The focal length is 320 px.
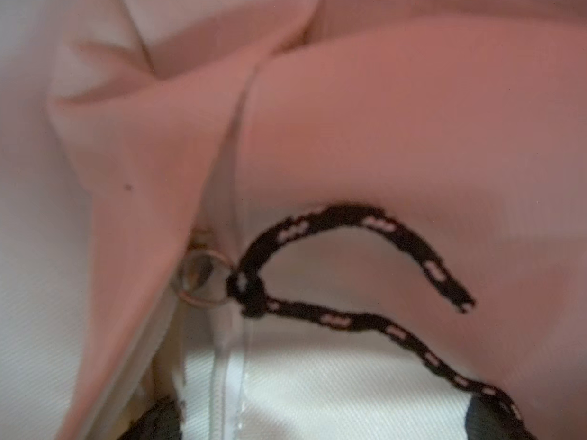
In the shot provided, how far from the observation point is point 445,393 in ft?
0.29

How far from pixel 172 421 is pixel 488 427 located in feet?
0.28

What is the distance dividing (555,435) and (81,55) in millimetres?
170

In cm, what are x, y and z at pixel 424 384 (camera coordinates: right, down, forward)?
(3.9, 4.6, 9.0)

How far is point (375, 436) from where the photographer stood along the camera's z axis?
0.306 ft

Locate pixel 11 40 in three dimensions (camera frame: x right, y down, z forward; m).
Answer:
(-0.076, -0.046, 0.097)

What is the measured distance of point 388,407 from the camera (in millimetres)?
91

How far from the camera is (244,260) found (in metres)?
0.09

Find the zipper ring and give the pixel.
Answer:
[201,280]

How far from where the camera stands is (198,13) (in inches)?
3.41

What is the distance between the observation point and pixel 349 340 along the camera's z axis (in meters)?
0.09

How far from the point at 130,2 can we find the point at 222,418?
0.365ft

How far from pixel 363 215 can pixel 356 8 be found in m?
0.05

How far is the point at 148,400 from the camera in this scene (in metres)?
0.09

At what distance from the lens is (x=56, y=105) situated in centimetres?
9.3
